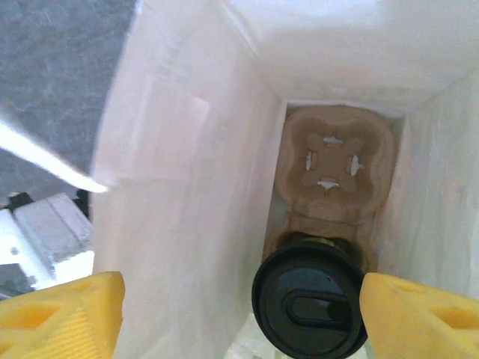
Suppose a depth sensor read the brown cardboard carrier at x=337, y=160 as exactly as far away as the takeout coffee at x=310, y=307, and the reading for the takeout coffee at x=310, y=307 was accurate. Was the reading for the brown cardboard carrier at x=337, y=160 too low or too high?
too low
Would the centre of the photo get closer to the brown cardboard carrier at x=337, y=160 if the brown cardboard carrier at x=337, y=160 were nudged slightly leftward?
yes
